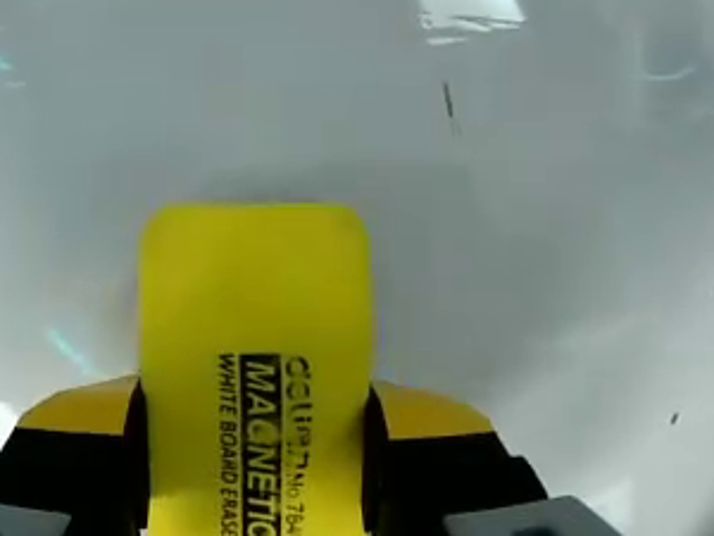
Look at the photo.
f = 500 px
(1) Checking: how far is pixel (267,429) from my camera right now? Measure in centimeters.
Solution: Looks like 9.5 cm.
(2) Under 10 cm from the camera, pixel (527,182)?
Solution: No.
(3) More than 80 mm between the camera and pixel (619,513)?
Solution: Yes.
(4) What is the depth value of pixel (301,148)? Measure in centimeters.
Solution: 13.3 cm or so.
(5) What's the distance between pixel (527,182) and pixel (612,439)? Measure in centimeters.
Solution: Best guess: 9.3 cm.
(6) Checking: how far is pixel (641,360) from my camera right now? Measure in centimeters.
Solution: Close to 15.5 cm.
